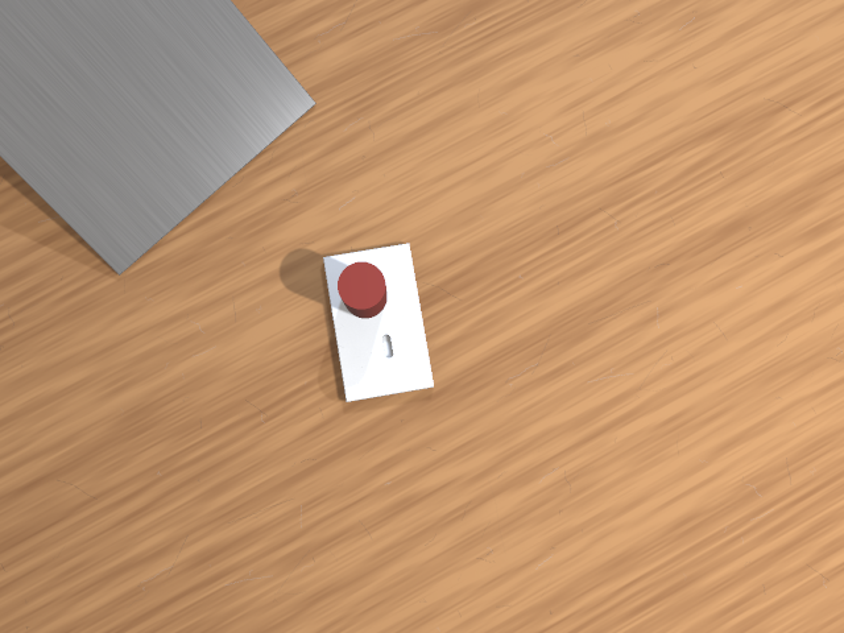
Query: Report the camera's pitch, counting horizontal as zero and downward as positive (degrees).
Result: 83
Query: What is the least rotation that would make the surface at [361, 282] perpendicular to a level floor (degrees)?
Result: 90
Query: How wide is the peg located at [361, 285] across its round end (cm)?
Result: 2.7
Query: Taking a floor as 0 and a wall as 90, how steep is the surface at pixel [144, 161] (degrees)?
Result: 22
